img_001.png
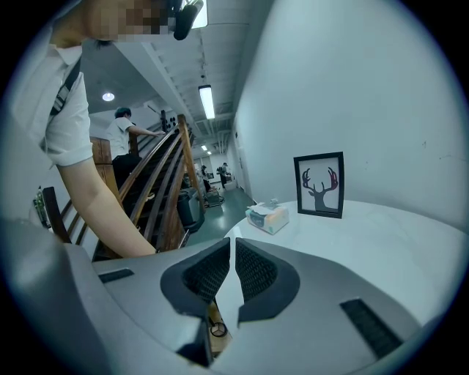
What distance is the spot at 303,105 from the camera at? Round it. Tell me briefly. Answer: Close to 0.5 m.
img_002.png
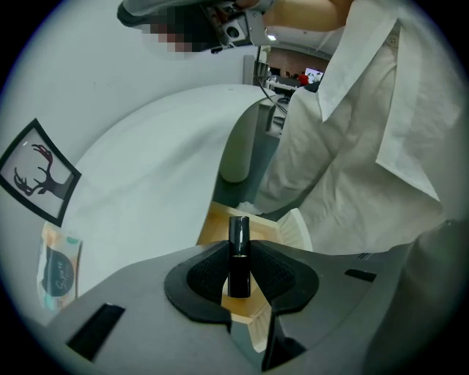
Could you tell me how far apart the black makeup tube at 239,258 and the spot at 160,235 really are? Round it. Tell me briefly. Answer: 0.1 m or so.
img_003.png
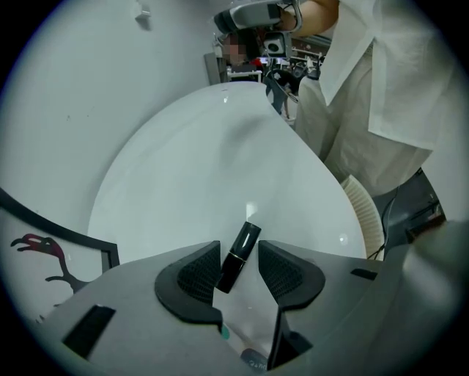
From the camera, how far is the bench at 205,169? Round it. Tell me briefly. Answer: 0.2 m from the camera.
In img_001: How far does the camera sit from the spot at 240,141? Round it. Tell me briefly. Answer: Looks like 2.6 m.
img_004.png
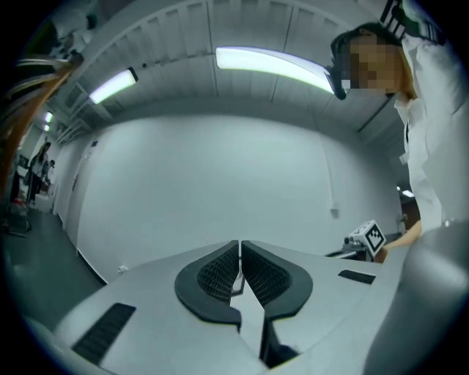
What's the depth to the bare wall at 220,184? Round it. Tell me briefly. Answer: Somewhere near 0.9 m.
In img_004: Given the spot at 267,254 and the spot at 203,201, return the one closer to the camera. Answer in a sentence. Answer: The spot at 267,254 is nearer.
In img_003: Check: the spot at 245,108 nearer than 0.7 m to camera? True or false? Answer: True.
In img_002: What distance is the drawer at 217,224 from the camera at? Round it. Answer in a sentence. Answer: It's 0.3 m away.
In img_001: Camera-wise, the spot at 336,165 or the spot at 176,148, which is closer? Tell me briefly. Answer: The spot at 336,165, I think.
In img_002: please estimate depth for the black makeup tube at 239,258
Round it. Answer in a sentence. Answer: I'd say 0.1 m.
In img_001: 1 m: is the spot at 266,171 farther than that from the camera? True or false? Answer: True.
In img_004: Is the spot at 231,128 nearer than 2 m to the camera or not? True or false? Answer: True.
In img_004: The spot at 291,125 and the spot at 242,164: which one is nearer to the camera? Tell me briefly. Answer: Going with the spot at 242,164.
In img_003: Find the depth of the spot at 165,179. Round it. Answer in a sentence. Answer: The depth is 0.2 m.
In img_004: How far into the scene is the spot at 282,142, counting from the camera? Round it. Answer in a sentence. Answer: The depth is 1.0 m.
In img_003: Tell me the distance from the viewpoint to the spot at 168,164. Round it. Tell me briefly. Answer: Around 0.2 m.
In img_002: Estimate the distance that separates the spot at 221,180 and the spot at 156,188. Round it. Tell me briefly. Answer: Straight line: 0.9 m.
